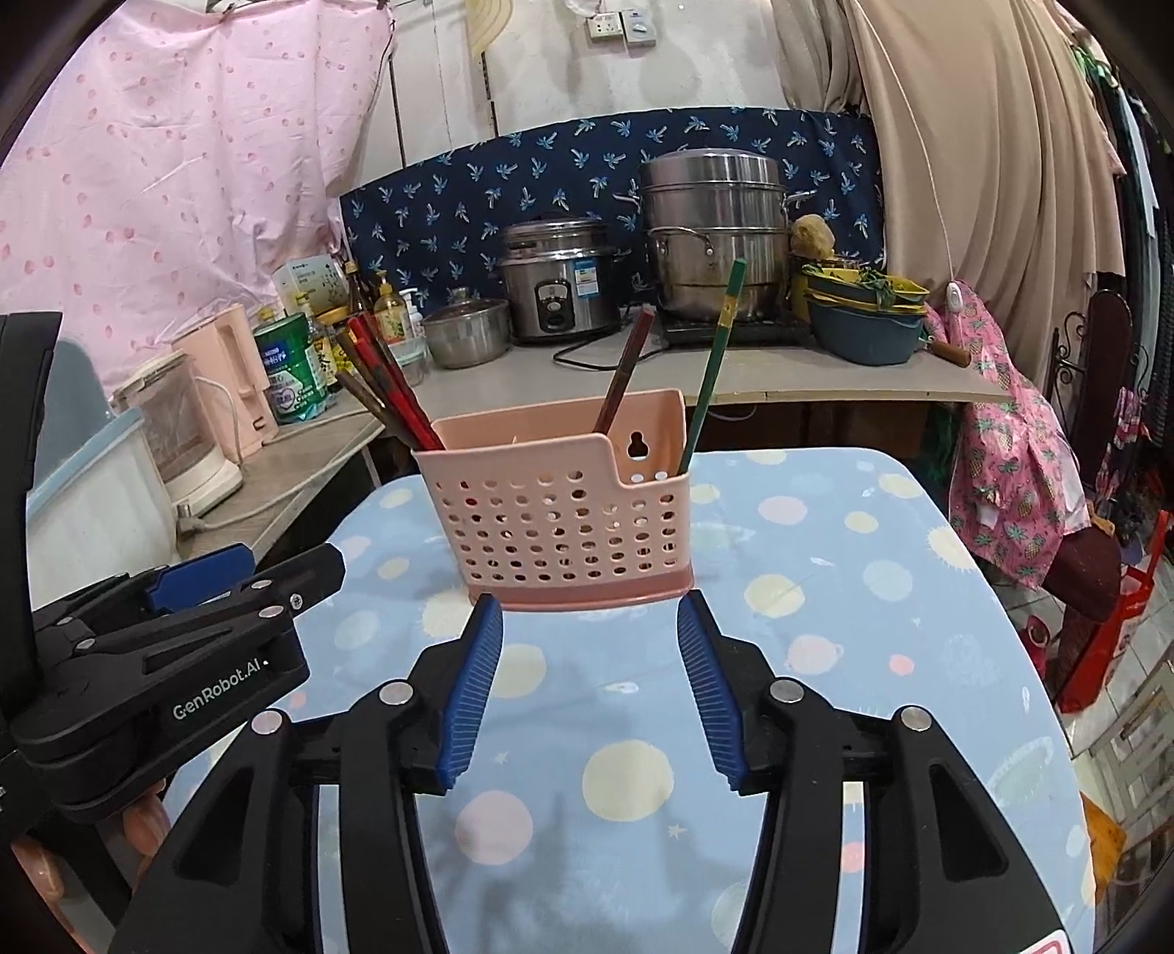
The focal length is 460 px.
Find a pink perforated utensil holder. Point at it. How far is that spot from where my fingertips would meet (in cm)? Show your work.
Where the fingertips would meet: at (594, 618), depth ≈ 12.9 cm
Pink perforated utensil holder: at (556, 514), depth ≈ 30.9 cm
Ahead = object depth − fingertip depth = 30.9 − 12.9 = 18.0 cm
Right of the fingertips ≈ -2.4 cm
Down from the fingertips ≈ -2.2 cm
Total distance = √(ahead² + right² + down²) = √(18.0² + (-2.4)² + (-2.2)²) = 18.3 cm
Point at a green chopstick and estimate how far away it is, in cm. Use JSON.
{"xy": [739, 263], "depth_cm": 20.8}
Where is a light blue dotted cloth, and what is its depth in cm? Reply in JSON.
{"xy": [593, 829], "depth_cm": 20.0}
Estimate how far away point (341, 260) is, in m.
1.061
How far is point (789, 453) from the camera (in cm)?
49.7
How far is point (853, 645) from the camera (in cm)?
26.9
